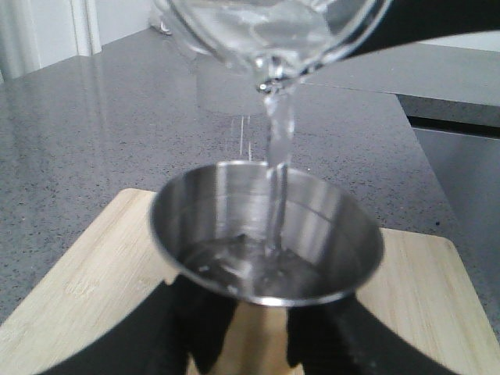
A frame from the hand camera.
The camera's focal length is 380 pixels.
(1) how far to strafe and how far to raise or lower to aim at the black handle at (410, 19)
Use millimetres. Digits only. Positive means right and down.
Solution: [35, -73]
